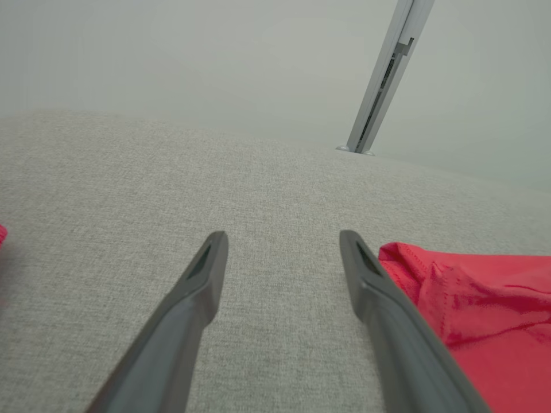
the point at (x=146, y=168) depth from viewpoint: 256 millimetres.
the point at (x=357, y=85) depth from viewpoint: 626 millimetres.
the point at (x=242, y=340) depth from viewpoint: 147 millimetres.
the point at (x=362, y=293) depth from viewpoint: 78 millimetres.
